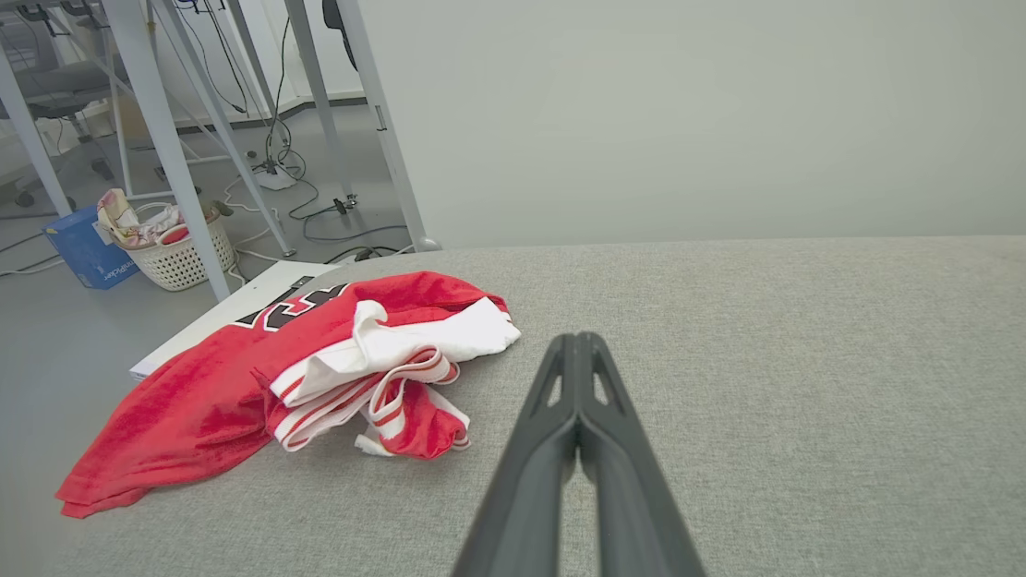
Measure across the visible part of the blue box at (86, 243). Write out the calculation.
Physical size ≈ 20.4 cm
Opposite edges: (67, 216), (114, 283)
Size in pixels = √((114 - 67)² + (283 - 216)²) = 82 px
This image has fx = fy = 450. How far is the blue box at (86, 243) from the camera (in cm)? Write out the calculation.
Distance = focal length · physical size / size in pixels = 450 · 20.4 / 82 = 112.0 cm
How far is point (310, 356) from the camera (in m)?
0.252
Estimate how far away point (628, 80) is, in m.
0.559
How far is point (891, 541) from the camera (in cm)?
20.2
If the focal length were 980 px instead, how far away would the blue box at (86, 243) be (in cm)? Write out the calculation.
Distance = focal length · physical size / size in pixels = 980 · 20.4 / 82 = 243.8 cm
